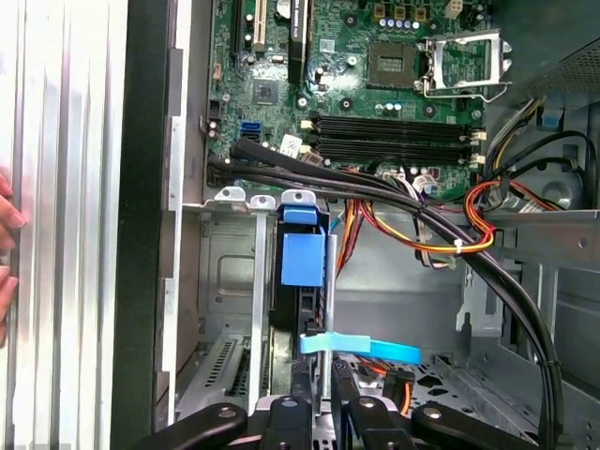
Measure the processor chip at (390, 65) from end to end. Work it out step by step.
Physical size ≈ 4.1 cm
Opposite edges: (390, 87), (392, 42)
Apparent size = √((392 - 390)² + (87 - 42)²) = 45 px
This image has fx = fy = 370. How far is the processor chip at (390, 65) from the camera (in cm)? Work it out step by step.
Distance = focal length × physical size / apparent size = 370 × 4.1 / 45 = 33.7 cm
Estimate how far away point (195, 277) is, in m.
0.319
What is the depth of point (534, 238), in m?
0.258
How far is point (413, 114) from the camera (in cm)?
32.9
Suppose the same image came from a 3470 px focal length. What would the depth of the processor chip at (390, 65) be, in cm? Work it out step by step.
Distance = focal length × physical size / apparent size = 3470 × 4.1 / 45 = 316.2 cm
